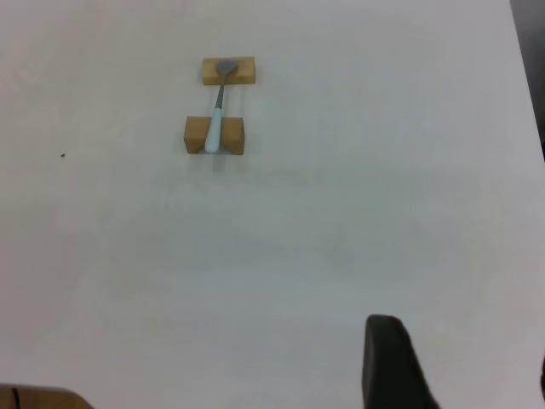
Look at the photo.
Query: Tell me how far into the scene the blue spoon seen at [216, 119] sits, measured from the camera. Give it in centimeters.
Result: 54.9 centimeters
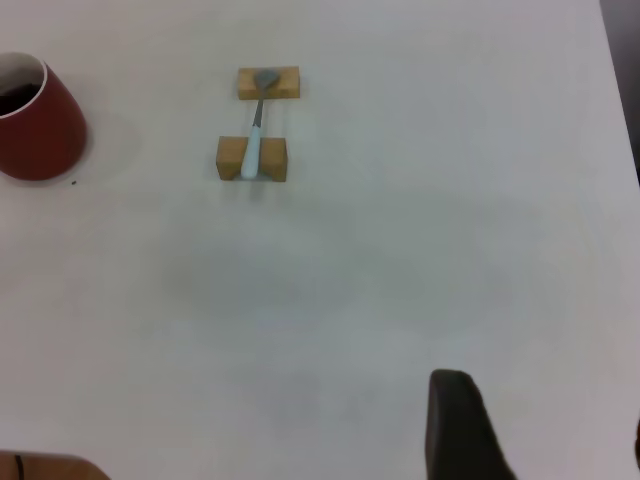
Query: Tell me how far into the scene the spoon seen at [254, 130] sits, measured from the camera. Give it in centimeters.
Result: 55.7 centimeters
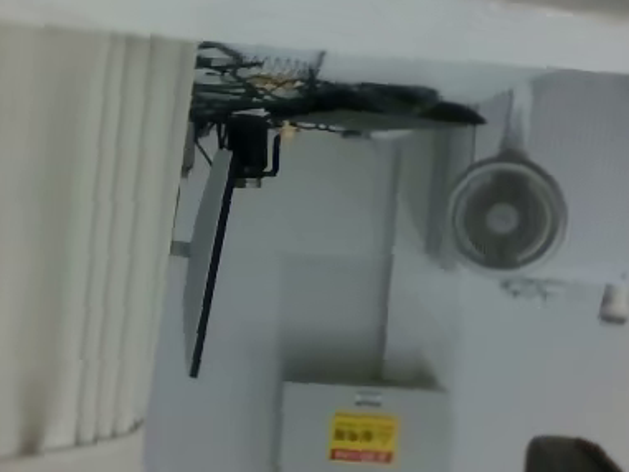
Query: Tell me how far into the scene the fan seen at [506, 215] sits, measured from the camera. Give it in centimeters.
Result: 318.0 centimeters
